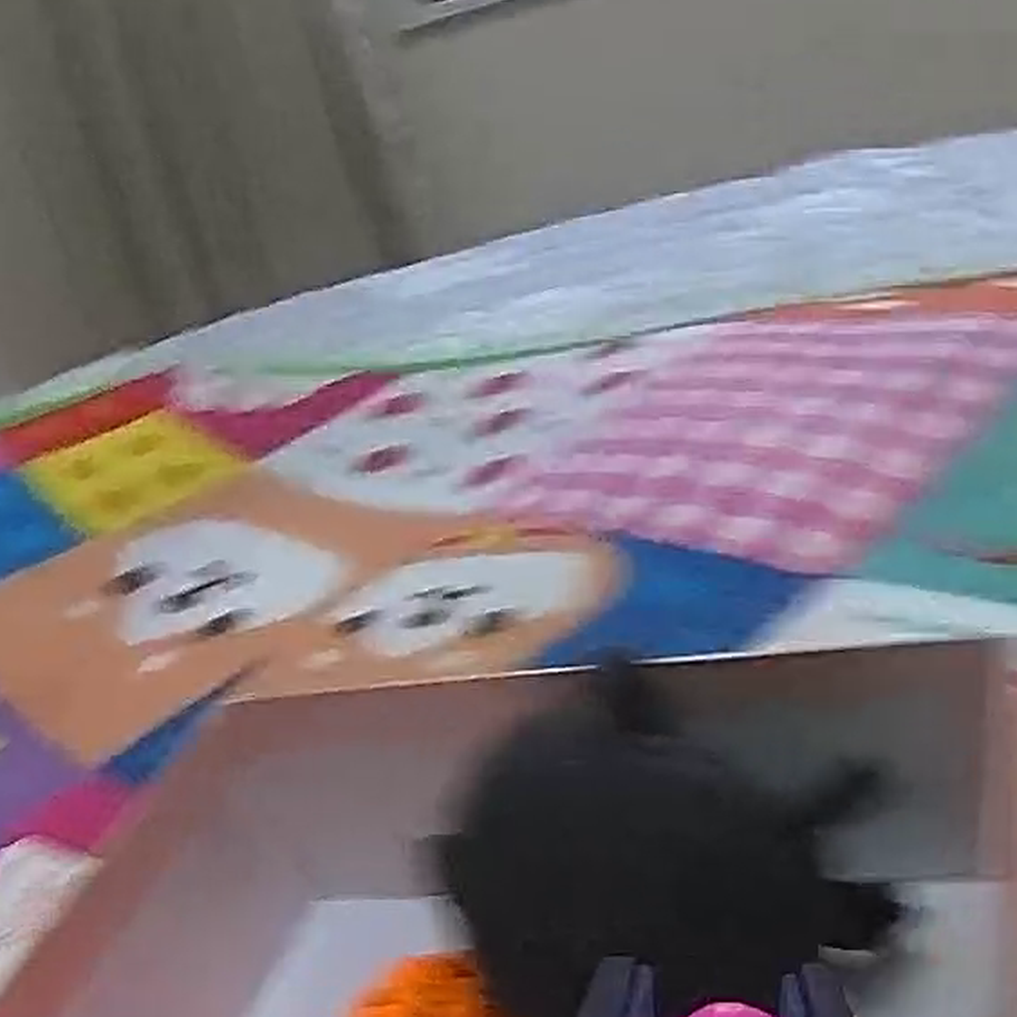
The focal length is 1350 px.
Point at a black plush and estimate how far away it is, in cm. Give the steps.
Position in the image: (602, 837)
Endpoints: (441, 881), (877, 794)
Size in pixels = sqrt((877 - 441)**2 + (881 - 794)**2) = 445 px
True size ~ 8.6 cm
Distance = focal length * true size / size in pixels = 1350 * 8.6 / 445 = 26.1 cm
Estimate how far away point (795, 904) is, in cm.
23.1
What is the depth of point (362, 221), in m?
1.834
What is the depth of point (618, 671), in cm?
26.6
